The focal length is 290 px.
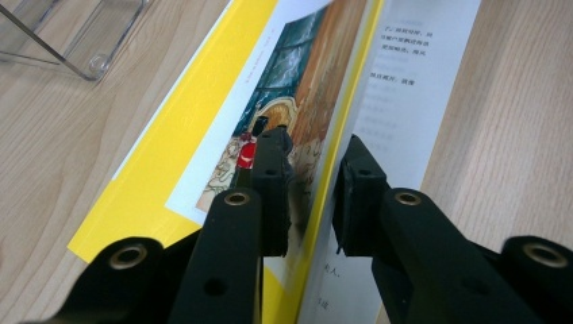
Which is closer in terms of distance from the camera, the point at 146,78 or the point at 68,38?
the point at 146,78

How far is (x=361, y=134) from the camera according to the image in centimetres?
15.3

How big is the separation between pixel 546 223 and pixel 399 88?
0.293 feet

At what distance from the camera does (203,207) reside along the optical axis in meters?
0.152

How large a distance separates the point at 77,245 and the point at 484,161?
21.4 centimetres

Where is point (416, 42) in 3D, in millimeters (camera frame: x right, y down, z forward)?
(75, -69, 168)

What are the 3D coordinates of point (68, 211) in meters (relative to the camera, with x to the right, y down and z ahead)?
(-0.128, 0.029, 0.170)

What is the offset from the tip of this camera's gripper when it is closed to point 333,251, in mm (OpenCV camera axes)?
(11, 39, 22)

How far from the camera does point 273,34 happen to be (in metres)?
0.186

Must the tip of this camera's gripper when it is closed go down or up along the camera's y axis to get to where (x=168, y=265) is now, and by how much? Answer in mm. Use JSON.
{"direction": "down", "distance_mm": 20}

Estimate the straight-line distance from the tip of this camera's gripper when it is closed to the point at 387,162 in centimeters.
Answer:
5.2

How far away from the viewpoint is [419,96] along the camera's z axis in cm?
15.5

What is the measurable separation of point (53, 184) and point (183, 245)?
16.2 cm

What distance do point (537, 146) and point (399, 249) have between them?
0.119m

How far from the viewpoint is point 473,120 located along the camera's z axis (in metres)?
0.144

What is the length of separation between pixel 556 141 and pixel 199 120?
0.594 ft

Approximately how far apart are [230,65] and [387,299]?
0.527 ft

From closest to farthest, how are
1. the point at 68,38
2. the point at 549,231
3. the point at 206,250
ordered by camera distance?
the point at 206,250 < the point at 549,231 < the point at 68,38

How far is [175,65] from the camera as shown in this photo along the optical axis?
200 mm

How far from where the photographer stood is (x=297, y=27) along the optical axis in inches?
6.92

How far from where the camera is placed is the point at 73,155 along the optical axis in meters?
0.186

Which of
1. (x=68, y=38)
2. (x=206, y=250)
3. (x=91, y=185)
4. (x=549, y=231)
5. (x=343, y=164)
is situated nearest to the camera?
(x=206, y=250)

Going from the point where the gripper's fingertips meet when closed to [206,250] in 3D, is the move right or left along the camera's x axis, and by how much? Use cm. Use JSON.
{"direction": "left", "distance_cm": 2.6}

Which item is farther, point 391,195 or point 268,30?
point 268,30

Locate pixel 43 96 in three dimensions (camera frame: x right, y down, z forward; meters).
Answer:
(-0.178, -0.048, 0.213)

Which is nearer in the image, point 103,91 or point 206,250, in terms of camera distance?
point 206,250

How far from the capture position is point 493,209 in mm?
127
